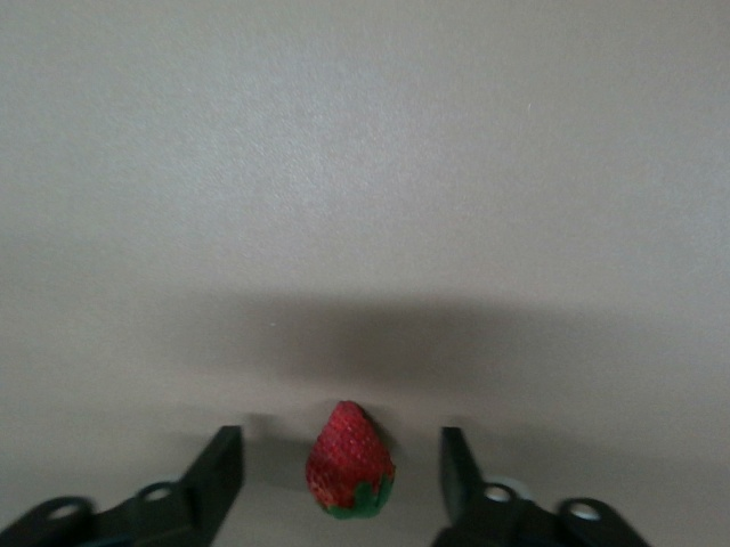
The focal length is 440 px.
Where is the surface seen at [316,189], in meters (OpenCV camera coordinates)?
(-0.019, -0.033, 0.165)

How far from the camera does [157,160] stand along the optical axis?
16.3cm

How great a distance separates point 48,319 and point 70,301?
1.1 cm

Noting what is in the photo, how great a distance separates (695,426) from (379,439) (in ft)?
0.417

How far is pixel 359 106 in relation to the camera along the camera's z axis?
0.533ft

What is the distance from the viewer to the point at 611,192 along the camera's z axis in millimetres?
167

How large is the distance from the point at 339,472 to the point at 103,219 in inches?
4.97

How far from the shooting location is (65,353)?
0.168 m

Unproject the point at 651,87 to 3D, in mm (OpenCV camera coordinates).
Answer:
(106, -72, 164)

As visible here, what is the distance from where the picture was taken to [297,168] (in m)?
0.164

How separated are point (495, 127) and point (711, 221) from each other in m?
0.092

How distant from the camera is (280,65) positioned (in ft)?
0.527

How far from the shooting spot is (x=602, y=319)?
0.562 ft

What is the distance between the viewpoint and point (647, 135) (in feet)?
0.543

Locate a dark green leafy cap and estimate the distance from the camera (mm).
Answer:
(364, 501), 150 mm
